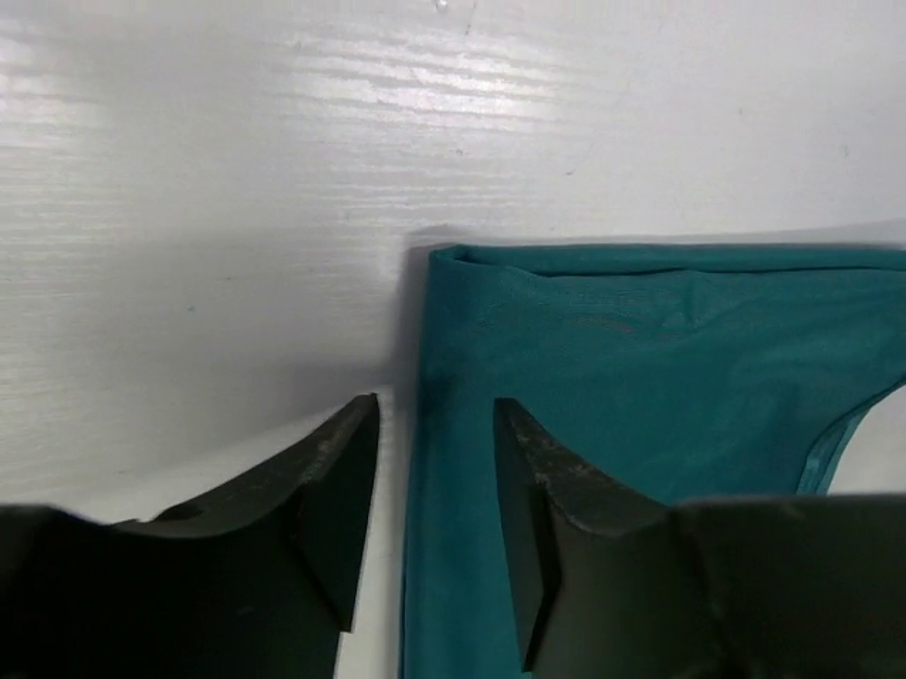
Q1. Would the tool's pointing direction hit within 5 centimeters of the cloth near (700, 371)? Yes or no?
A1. No

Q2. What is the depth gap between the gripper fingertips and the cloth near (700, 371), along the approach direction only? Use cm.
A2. Roughly 4.8 centimeters.

